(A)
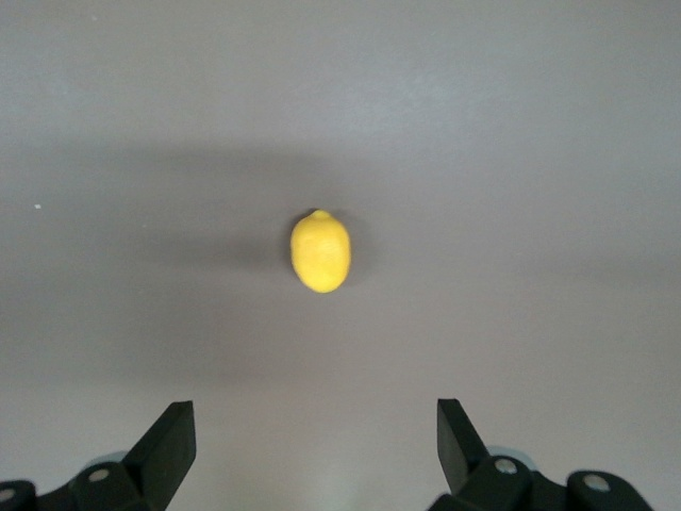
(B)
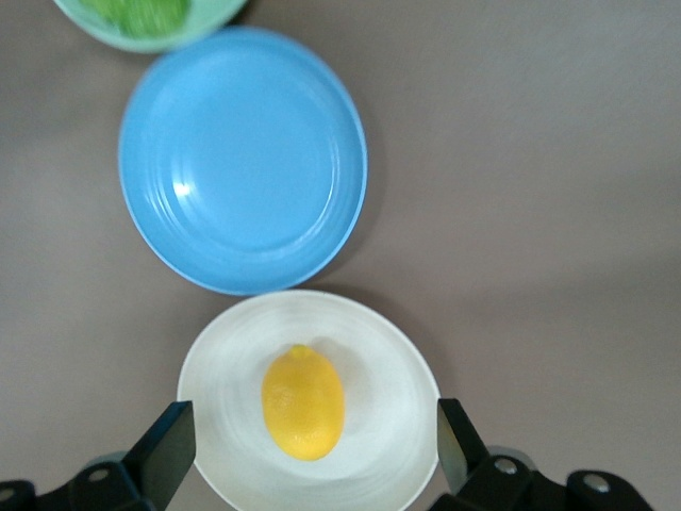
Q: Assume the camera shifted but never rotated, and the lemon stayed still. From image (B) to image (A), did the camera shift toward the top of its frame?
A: no
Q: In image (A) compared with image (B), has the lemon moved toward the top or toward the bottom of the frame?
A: toward the top
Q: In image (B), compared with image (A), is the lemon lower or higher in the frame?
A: lower
